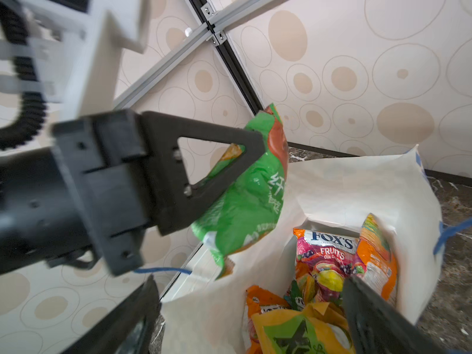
If the image were rotated 180 degrees, which side of the green packet at (242, 216) would the orange packet at (375, 269) be on, right or left?

left

From the wrist camera's view, which side of the orange packet at (375, 269) faces away from the gripper: right or left?

right

